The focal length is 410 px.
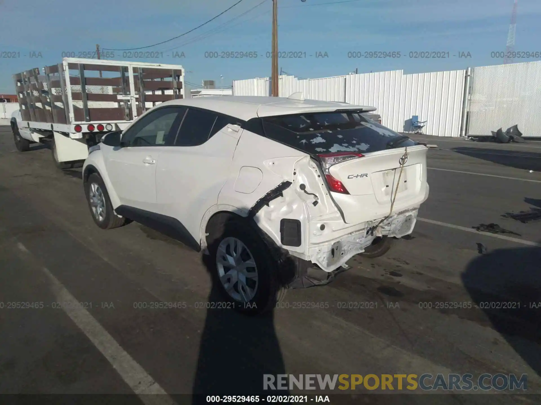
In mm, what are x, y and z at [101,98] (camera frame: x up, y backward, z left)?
(2446, -9672, 3957)

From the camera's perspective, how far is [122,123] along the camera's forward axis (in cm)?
1005

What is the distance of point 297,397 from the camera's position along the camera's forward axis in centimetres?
272

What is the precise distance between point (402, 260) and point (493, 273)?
944 millimetres

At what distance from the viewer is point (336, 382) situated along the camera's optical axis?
2838 mm

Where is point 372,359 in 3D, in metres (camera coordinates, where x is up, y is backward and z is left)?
(-1.16, -3.04, -0.75)

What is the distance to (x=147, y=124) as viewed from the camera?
4.96 meters

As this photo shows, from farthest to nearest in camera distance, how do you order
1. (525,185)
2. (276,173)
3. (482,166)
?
1. (482,166)
2. (525,185)
3. (276,173)

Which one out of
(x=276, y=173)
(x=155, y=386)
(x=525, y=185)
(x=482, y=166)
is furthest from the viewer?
(x=482, y=166)

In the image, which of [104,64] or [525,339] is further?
[104,64]

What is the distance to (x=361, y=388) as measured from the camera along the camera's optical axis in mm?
2785

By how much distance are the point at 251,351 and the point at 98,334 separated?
50.7 inches

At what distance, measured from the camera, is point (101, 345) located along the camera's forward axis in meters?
3.23

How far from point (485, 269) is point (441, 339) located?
166 cm

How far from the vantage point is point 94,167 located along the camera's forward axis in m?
5.73

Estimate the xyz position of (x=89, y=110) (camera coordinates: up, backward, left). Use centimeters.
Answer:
(215, -964, 422)

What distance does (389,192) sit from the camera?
3.66 metres

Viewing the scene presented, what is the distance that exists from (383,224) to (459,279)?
4.10 feet

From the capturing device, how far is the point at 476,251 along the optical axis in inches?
199

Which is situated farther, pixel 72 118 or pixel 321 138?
pixel 72 118

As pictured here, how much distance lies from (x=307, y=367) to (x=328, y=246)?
3.03 feet

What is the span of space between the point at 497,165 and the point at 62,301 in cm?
1223

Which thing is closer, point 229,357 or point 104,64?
point 229,357
